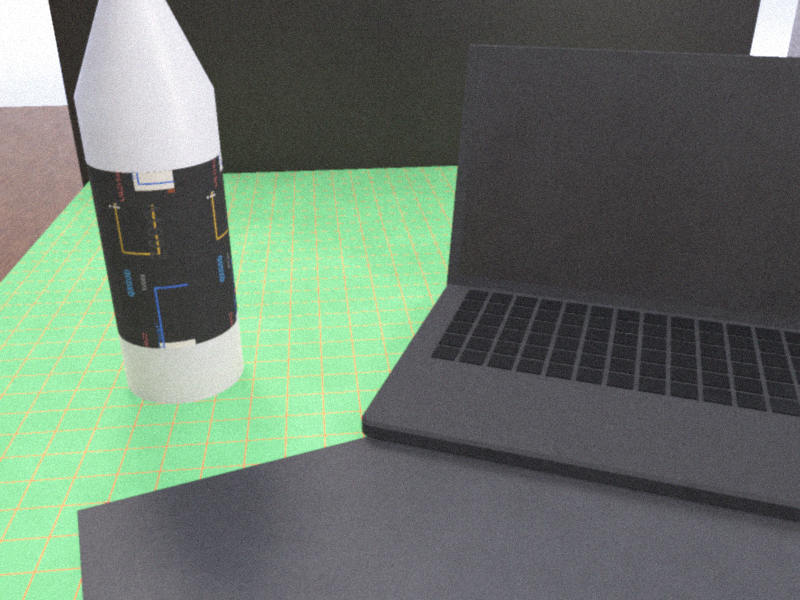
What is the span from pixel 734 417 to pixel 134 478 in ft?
1.12

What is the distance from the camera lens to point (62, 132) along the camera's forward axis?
3836 millimetres

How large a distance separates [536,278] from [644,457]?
0.21 metres

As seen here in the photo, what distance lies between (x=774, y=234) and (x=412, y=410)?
0.29m

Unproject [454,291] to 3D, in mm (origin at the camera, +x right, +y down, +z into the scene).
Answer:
(43, -7, 596)

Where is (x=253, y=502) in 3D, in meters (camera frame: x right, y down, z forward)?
(-0.076, 0.105, 0.392)

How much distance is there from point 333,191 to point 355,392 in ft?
1.41

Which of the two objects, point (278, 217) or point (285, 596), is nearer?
point (285, 596)

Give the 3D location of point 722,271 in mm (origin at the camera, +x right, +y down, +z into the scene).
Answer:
(233, -21, 545)

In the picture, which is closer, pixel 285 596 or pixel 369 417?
pixel 285 596

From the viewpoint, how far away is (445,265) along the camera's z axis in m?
0.68

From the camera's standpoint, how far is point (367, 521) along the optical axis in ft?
1.24

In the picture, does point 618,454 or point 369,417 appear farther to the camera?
point 369,417

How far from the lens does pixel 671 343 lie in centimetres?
51.7

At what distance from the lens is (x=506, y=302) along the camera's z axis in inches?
22.65

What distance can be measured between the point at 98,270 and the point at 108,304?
2.98 inches

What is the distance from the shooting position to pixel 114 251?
0.44 m

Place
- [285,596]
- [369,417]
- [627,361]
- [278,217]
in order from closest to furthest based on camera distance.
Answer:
[285,596] → [369,417] → [627,361] → [278,217]

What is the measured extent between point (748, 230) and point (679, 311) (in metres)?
0.07

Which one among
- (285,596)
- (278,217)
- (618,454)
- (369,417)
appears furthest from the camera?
(278,217)

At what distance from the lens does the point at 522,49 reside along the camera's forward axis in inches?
22.15

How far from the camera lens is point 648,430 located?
42.8cm

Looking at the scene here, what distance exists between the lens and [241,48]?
87.5 cm
